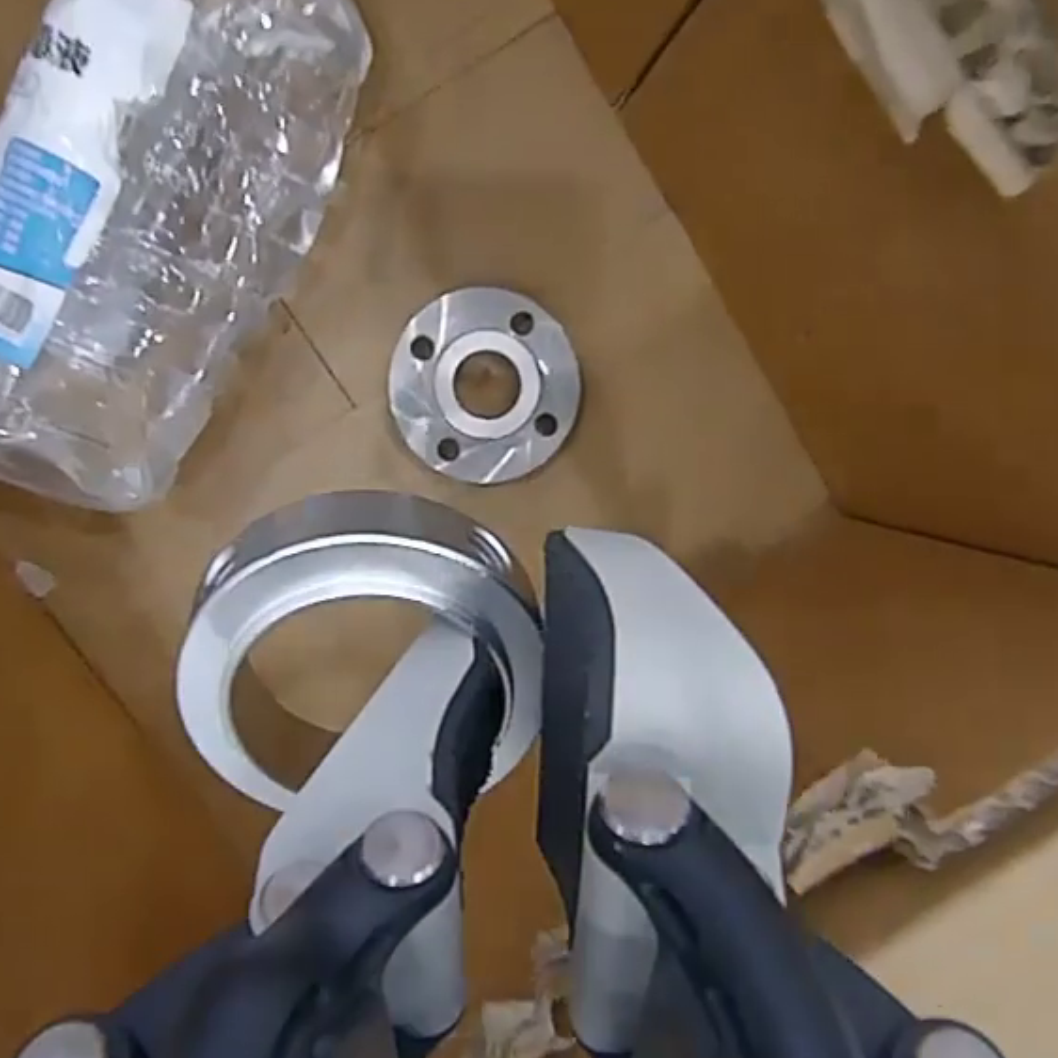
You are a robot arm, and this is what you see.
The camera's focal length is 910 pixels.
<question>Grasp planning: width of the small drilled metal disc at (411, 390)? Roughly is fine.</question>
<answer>6 cm</answer>
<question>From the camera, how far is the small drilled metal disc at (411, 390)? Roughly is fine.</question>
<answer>27 cm</answer>
